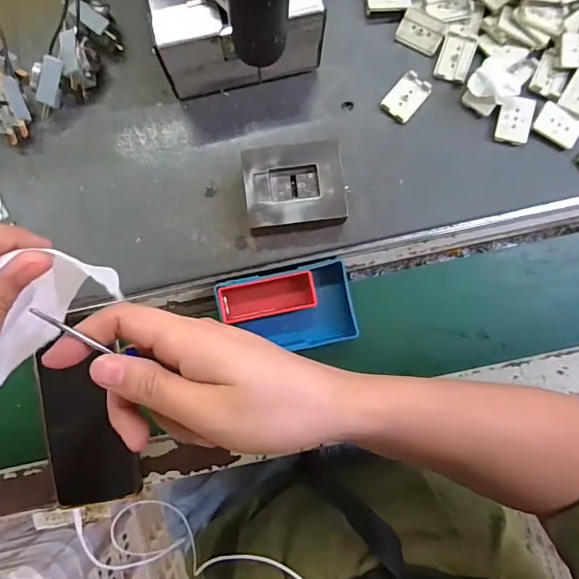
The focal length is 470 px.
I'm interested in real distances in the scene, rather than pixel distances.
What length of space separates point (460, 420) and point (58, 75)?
39.5 centimetres

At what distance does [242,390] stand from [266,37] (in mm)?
200

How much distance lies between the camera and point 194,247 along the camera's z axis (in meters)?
0.40

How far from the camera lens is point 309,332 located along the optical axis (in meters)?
0.43

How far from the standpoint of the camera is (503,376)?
0.43 metres

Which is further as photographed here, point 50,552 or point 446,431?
point 50,552

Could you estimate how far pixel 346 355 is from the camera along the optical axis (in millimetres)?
454

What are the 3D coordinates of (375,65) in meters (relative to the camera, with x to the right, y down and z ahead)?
(0.074, -0.193, 0.415)

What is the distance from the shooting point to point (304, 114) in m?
0.41

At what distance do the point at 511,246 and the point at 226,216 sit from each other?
0.27m

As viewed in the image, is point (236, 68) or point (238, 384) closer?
point (238, 384)

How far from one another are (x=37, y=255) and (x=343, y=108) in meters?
0.30

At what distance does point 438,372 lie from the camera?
1.425 ft

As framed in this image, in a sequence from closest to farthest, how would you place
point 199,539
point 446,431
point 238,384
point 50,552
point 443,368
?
point 238,384
point 446,431
point 443,368
point 199,539
point 50,552

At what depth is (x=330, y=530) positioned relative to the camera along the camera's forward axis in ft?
1.28

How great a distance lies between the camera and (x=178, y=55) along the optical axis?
350 mm

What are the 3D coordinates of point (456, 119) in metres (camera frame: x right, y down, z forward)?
(0.143, -0.146, 0.415)

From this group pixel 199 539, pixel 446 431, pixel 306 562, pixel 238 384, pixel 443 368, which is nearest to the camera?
pixel 238 384

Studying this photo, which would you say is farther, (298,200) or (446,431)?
(298,200)

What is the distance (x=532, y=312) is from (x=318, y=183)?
0.23m

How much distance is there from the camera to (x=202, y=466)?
41.6 cm

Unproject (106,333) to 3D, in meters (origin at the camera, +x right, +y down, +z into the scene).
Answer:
(-0.088, 0.021, 0.222)

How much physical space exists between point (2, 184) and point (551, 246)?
1.617 feet
